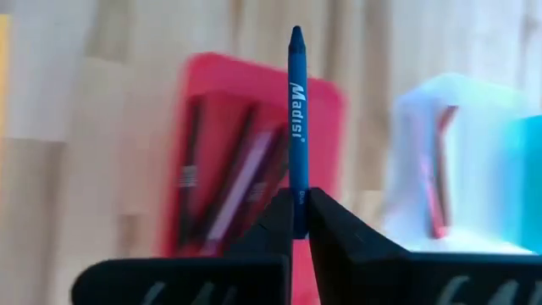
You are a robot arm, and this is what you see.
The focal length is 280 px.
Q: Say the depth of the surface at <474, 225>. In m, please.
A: It's roughly 0.361 meters from the lens.
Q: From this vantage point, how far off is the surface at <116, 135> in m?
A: Its depth is about 0.225 meters.
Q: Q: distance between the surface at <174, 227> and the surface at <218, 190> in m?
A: Somewhere around 0.049 meters.
